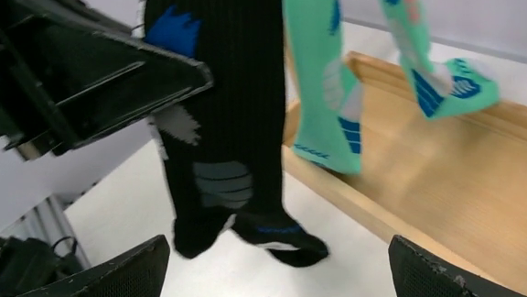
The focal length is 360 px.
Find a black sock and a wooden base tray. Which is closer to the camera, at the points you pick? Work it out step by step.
Black sock: pixel (218, 17), depth ≈ 18.4 cm
Wooden base tray: pixel (480, 187), depth ≈ 44.9 cm
Comparison: 18.4 < 44.9
Closer: black sock
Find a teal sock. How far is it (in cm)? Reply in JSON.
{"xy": [328, 139], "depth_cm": 43.3}
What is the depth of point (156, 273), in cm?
13.5
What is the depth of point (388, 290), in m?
0.414
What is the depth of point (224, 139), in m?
0.198
